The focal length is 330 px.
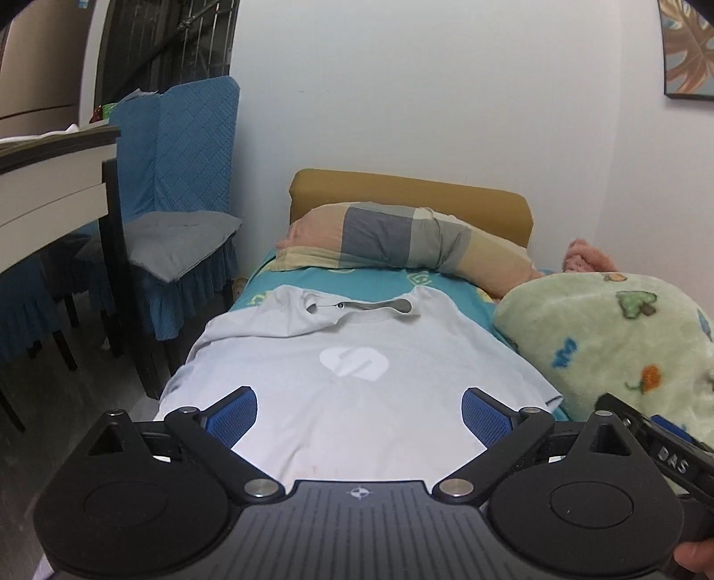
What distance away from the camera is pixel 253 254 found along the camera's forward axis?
131.6 centimetres

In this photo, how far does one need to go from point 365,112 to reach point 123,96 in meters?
1.238

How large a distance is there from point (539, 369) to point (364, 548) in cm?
54.2

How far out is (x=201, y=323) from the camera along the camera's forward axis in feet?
3.916

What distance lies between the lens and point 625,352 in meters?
0.373

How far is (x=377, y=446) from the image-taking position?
1.164 feet

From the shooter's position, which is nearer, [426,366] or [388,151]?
[426,366]

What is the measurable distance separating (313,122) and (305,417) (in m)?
1.049

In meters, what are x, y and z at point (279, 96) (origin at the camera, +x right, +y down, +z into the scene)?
(-0.301, -0.787, 1.012)

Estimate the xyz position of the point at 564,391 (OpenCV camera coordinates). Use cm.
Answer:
(32.0, 12.7, 44.2)

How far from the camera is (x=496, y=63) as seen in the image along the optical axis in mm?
865

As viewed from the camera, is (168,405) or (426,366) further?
(426,366)

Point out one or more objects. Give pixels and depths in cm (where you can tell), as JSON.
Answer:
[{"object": "bulky green fleece blanket", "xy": [616, 338], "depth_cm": 39.4}, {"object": "teal bed sheet", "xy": [284, 281]}, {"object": "blue-covered chair", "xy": [191, 148], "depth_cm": 93.7}, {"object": "patchwork pillow", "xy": [402, 240], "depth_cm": 78.9}, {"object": "tan headboard", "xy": [411, 189], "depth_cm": 104.5}, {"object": "pale blue-white T-shirt", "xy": [402, 347], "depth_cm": 53.8}]

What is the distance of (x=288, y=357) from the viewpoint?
0.492 m

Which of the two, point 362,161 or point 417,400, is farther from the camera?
point 362,161

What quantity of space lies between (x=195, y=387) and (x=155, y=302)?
507 mm

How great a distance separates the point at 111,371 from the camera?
91.2cm

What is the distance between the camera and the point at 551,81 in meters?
0.855
